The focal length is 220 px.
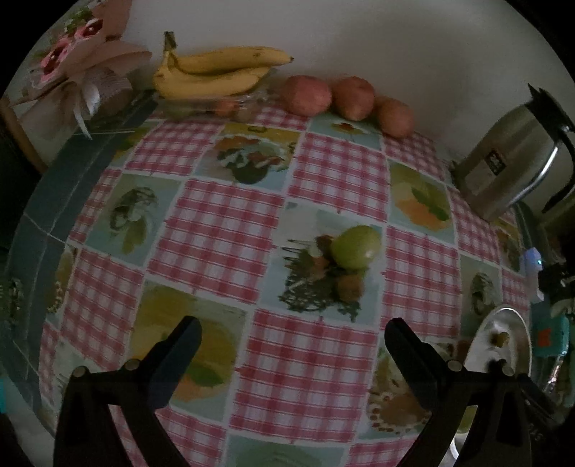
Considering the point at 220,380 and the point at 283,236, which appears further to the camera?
the point at 283,236

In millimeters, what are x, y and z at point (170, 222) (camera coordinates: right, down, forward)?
(-134, -33, 218)

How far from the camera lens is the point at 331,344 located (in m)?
0.191

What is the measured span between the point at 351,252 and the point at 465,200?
0.924 ft

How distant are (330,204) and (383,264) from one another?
0.090 meters

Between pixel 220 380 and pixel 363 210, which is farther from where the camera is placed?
pixel 363 210

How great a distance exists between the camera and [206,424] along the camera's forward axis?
14.9 cm

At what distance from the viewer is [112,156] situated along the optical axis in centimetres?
24.6

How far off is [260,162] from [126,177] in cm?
19.4

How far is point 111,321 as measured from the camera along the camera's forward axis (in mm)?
170

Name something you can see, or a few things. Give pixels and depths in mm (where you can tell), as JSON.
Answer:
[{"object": "steel thermos jug", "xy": [510, 169]}, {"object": "green fruit", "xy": [356, 246], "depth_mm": 194}, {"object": "small brown fruit", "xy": [349, 287], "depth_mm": 192}, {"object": "wrapped bouquet", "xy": [72, 72]}]

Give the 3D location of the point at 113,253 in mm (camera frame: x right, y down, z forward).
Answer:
(-207, 1, 196)

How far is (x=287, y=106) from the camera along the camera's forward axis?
29.1cm

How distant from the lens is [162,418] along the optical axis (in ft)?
0.466

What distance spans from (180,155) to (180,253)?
5.64 inches

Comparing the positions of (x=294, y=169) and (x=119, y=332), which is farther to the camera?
(x=294, y=169)

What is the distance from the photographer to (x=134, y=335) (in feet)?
0.558

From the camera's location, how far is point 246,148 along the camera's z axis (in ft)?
0.861
